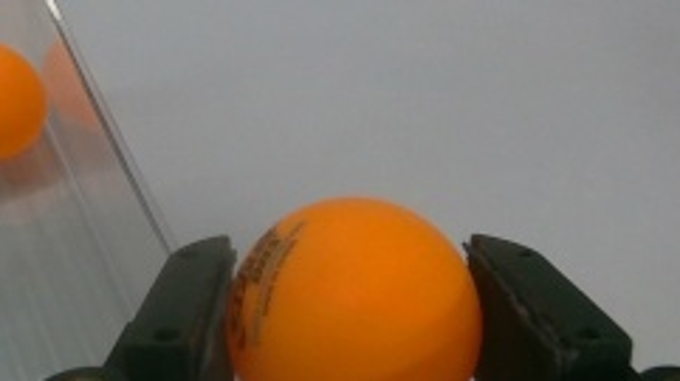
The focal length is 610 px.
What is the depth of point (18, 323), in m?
0.198
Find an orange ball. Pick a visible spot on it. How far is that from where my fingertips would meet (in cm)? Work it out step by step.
Where the fingertips would meet: at (343, 289), depth ~ 11.4 cm
Orange ball: at (351, 323), depth ~ 7.0 cm
Ahead = object depth - fingertip depth = 7.0 - 11.4 = -4.4 cm
Right of the fingertips ~ -0.3 cm
Down from the fingertips ~ 0.1 cm
Distance = sqrt(ahead**2 + right**2 + down**2) = sqrt((-4.4)**2 + (-0.3)**2 + 0.1**2) = 4.4 cm
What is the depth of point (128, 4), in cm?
28.2
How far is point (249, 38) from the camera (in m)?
0.288
